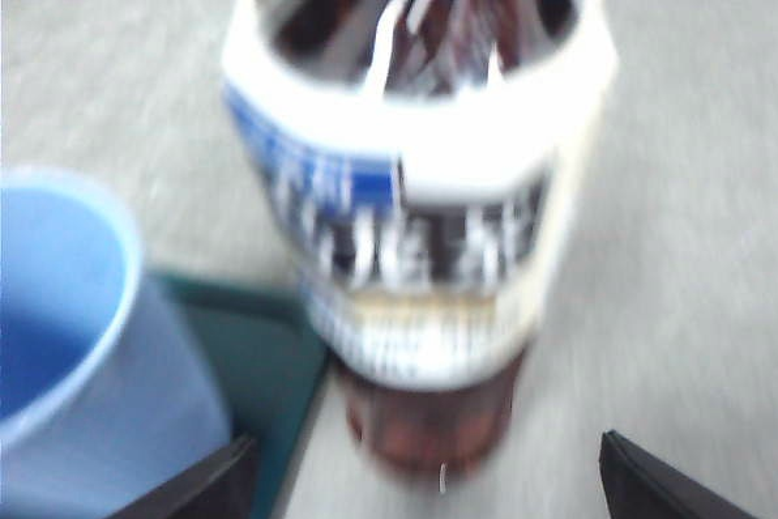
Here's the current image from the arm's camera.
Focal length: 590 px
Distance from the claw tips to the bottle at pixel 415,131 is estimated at 3 inches.
